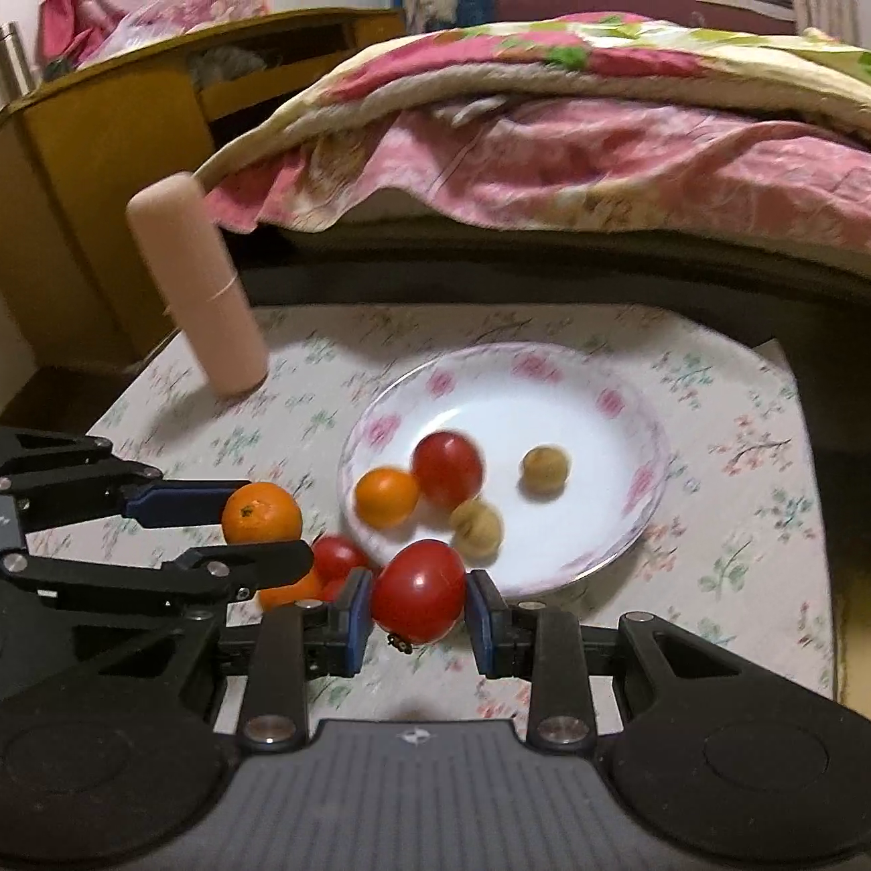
Against the glossy red tomato at x=419, y=590, in depth from the camera, the small orange mandarin is farther.
From the small orange mandarin at x=388, y=498, the spot where the pale flower-printed cloth at x=746, y=510 is lies, in the camera's frame, 20.6 cm right, 1.0 cm down and 0.8 cm back.
Since the pale flower-printed cloth at x=746, y=510 won't move, the glossy red tomato at x=419, y=590 must go to the right in the image to meet it.
